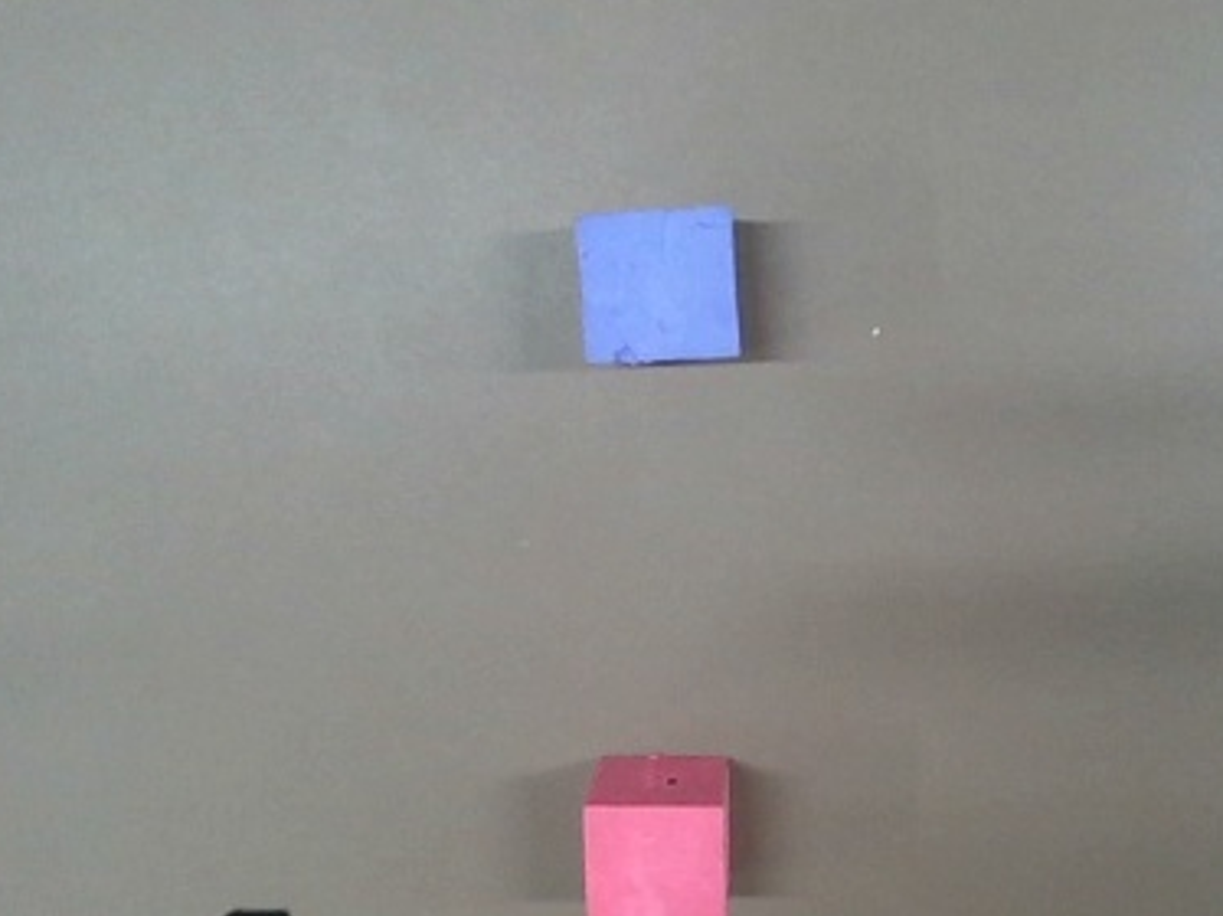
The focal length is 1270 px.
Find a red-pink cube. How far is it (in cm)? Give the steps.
Location: (658, 845)
Opposite edges: (583, 847), (730, 847)
Apparent size = 730 - 583 = 147 px
Real size ≈ 6.3 cm
Depth = focal length * real size / apparent size = 1270 * 6.3 / 147 = 54.4 cm
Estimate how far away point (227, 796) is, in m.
0.59
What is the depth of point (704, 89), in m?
0.54
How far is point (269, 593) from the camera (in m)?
0.58
